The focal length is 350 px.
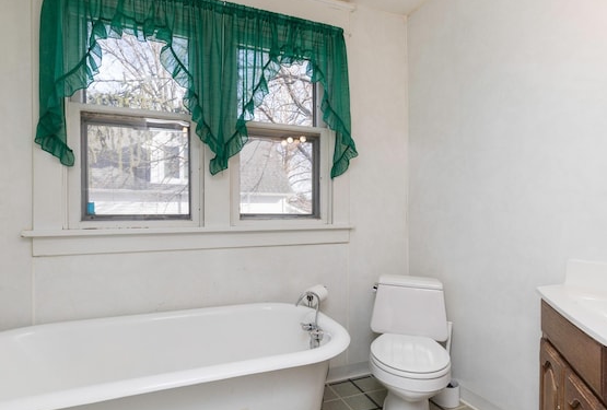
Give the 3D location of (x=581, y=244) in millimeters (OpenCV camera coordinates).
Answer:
(1203, 171, 1532)

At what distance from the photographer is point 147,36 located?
1.84 m

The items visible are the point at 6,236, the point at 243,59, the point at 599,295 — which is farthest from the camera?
the point at 243,59

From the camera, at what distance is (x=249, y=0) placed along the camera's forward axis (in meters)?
2.17

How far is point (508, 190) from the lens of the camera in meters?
1.86

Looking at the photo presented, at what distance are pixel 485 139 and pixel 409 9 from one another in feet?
3.89

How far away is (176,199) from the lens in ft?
6.84

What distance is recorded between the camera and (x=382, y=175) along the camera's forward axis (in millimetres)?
2543

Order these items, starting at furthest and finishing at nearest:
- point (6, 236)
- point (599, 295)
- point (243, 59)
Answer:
point (243, 59) > point (6, 236) > point (599, 295)

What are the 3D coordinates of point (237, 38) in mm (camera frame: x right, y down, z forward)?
(-389, -981, 2077)

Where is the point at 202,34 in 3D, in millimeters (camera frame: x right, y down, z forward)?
(-570, -962, 1982)

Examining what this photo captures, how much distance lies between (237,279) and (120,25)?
1510mm

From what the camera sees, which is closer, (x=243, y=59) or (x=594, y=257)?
(x=594, y=257)

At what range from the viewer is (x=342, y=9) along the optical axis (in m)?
2.40

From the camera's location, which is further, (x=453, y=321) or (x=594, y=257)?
(x=453, y=321)

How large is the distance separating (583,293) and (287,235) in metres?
1.50

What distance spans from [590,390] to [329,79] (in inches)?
77.6

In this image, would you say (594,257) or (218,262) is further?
(218,262)

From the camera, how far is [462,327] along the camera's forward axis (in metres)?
2.13

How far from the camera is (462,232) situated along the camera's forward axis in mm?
2140

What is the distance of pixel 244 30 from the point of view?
210 cm

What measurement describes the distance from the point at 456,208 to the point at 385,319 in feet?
2.68

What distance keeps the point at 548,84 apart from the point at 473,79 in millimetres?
457
